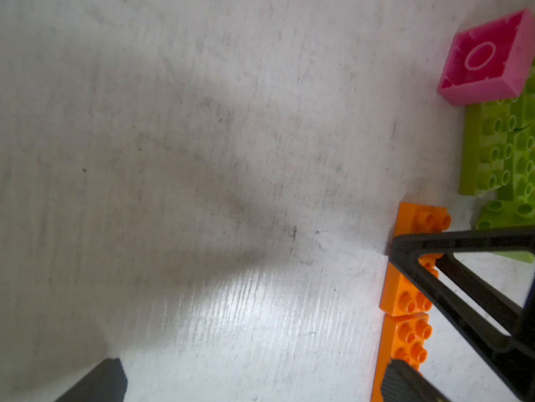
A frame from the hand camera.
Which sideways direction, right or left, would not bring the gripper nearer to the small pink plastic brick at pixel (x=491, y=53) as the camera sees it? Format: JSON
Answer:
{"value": "left"}
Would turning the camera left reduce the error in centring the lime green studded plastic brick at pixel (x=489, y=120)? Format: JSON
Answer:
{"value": "no"}
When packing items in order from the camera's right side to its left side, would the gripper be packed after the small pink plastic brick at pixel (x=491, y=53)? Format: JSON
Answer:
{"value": "yes"}
